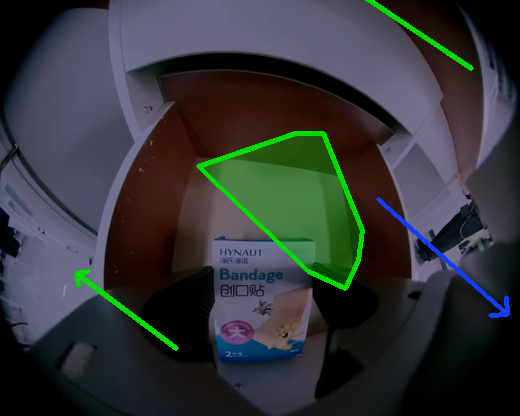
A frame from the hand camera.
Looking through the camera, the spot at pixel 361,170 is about 16.1 cm away.
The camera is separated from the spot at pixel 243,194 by 18.5 cm.
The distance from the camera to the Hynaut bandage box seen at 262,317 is 9.0 cm.
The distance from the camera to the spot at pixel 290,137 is 14.9 cm.
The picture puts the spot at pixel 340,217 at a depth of 19.5 cm.
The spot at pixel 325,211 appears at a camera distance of 19.6 cm.
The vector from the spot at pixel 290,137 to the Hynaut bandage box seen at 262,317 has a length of 20.6 cm.
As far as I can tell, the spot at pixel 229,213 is 17.5 cm from the camera.
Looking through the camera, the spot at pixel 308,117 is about 11.4 cm away.
